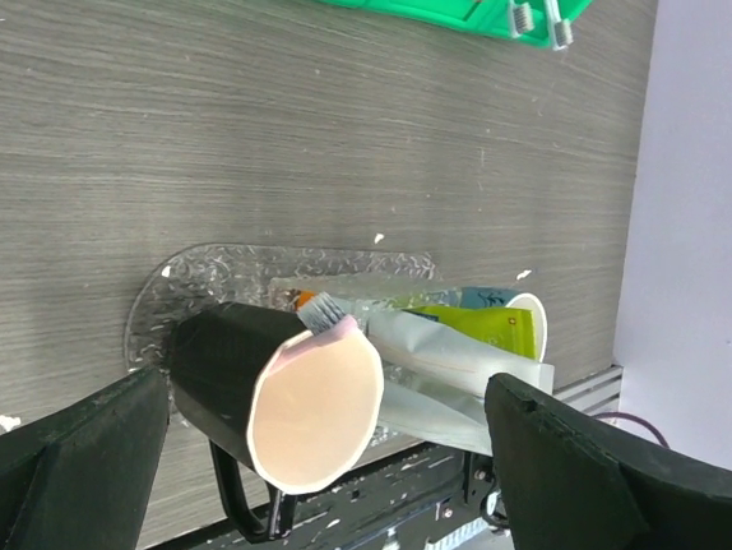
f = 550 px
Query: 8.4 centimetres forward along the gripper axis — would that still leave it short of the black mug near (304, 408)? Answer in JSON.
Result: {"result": false}
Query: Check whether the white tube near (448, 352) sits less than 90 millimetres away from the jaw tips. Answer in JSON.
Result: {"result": false}
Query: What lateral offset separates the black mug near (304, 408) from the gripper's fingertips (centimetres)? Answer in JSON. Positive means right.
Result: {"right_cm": -1.2}
